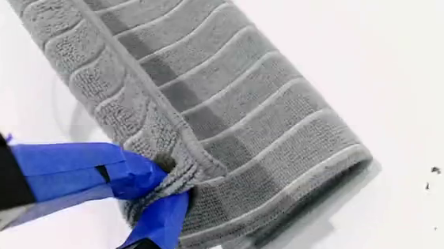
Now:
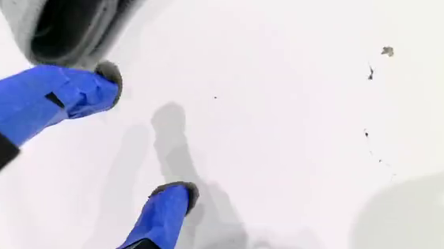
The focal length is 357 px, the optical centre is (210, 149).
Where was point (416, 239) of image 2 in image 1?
out of view
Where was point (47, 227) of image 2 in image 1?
out of view
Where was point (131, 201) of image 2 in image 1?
out of view
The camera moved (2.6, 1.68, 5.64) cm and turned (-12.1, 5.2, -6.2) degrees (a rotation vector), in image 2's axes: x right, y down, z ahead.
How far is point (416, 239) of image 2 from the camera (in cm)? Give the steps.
Same point in image 1: out of view, so can't triangulate
Depth by eye ~ 12.3 cm
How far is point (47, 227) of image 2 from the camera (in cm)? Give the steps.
Same point in image 1: out of view, so can't triangulate
Depth by eye ~ 23.5 cm
